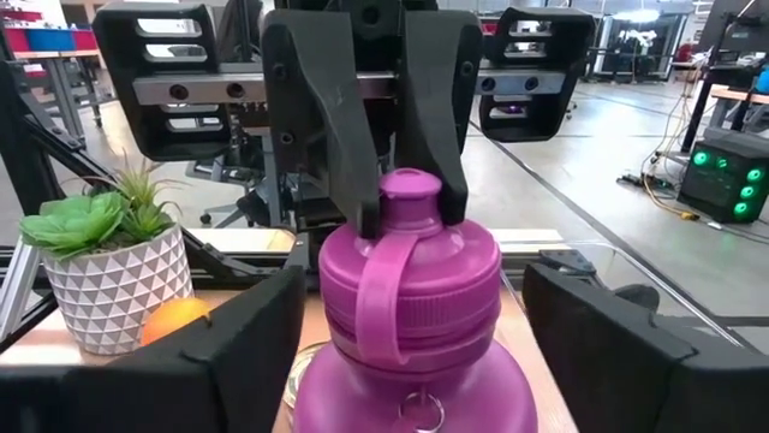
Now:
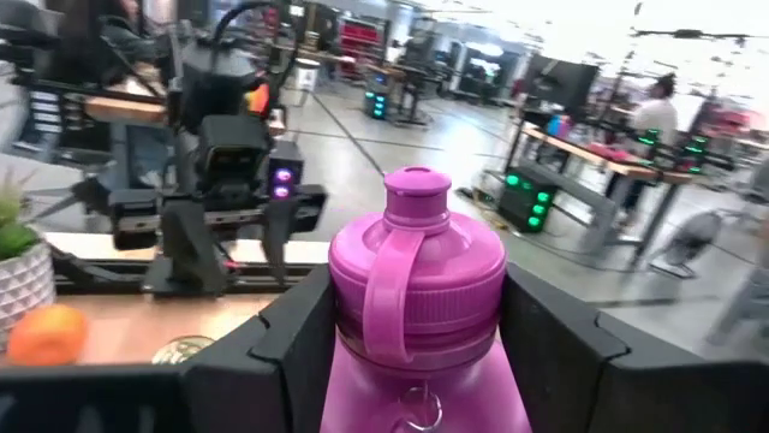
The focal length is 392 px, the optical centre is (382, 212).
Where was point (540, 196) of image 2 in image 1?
[750, 175]
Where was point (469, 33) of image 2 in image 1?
[614, 3]
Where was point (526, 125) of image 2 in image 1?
[715, 87]
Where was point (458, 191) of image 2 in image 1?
[621, 180]
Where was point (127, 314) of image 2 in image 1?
hidden
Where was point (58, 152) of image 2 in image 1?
[225, 171]
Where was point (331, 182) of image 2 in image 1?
[468, 181]
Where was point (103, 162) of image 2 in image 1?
[259, 178]
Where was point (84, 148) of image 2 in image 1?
[244, 166]
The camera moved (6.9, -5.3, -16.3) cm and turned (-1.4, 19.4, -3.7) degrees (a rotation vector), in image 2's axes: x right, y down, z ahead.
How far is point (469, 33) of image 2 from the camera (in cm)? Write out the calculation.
Same point in image 1: (614, 3)
Lens distortion: small
Corrected for the turn = (614, 3) rotated by (1.4, -19.4, 3.7) degrees = (473, 28)
Disparity in y = 28 - 33 = -5 px, too small to triangulate
Estimated depth ≈ 586.2 cm
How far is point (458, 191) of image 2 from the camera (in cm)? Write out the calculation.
Same point in image 1: (621, 180)
Lens distortion: small
Corrected for the turn = (621, 180) rotated by (1.4, -19.4, 3.7) degrees = (467, 185)
Disparity in x = 467 - 458 = 9 px, too small to triangulate
Estimated depth ≈ 404.3 cm
